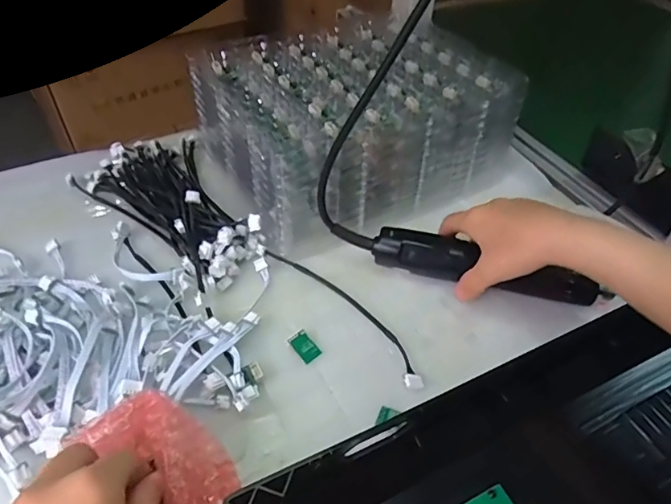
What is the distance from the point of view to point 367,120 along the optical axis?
1.521 feet

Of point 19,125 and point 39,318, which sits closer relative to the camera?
point 39,318

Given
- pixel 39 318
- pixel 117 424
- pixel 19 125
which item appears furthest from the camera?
pixel 19 125

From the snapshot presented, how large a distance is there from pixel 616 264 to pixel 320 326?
0.226 m

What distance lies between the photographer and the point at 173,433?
0.317 m

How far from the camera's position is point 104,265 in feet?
1.517

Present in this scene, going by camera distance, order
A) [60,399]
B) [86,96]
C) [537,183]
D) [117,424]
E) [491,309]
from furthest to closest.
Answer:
[86,96], [537,183], [491,309], [60,399], [117,424]

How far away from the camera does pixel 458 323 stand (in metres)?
0.444

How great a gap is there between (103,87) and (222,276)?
3.792 ft

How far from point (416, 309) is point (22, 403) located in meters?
0.304

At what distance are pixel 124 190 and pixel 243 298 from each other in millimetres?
185

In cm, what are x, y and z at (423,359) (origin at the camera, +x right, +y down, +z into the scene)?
(7.1, 8.7, 41.6)

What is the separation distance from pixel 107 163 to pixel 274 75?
203 millimetres

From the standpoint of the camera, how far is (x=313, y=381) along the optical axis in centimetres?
40.0

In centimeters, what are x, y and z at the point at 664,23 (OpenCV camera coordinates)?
(73.3, -50.8, 114.7)

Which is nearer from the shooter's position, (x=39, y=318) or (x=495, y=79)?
(x=39, y=318)

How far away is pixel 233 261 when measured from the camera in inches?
18.15

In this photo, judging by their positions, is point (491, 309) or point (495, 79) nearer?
point (491, 309)

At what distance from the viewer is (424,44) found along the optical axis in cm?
56.8

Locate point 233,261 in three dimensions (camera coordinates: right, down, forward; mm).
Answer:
(-90, 9, 461)

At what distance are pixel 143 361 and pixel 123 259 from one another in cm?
12.0

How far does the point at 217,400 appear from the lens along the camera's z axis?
0.372 m

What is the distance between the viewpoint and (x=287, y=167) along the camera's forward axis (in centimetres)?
43.8
